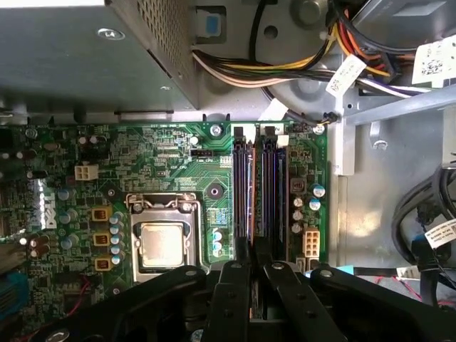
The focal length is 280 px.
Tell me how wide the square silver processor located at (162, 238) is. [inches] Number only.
1.2
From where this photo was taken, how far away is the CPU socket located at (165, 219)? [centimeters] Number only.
20.0
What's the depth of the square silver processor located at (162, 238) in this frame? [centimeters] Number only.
20.1
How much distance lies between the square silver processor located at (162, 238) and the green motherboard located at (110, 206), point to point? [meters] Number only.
0.045
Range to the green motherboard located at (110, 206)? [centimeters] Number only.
20.3
